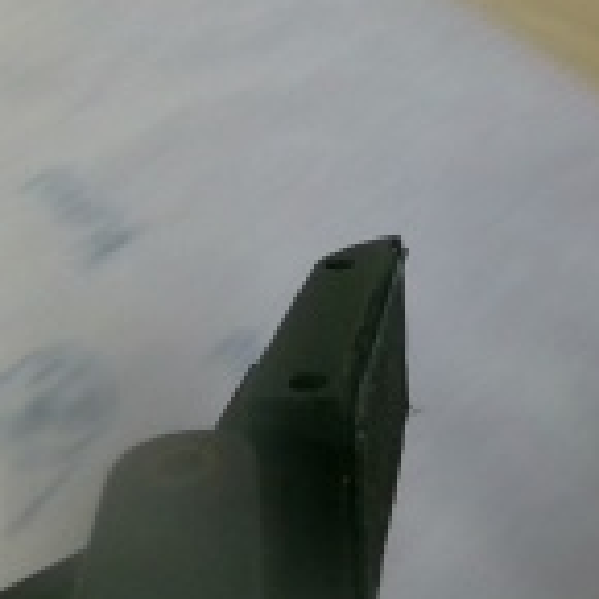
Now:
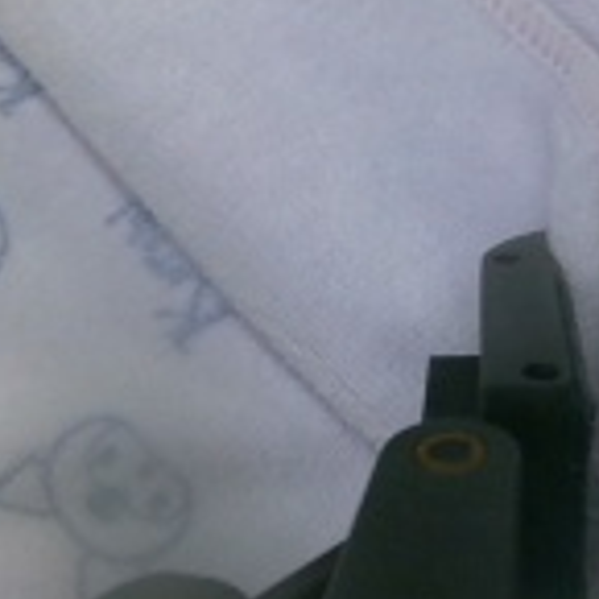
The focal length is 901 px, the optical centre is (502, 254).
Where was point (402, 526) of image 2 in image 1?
on the gripper
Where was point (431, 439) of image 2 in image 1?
on the gripper
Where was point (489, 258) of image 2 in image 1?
moved
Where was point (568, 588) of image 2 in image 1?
on the gripper
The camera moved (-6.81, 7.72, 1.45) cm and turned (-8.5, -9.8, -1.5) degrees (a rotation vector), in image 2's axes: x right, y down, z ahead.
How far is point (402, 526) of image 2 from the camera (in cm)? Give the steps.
Match in image 1: it moves with the camera, so can't triangulate
Depth by eye ≈ 6.2 cm
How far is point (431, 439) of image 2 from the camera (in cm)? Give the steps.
Match in image 1: it moves with the camera, so can't triangulate
Depth by eye ≈ 7.2 cm
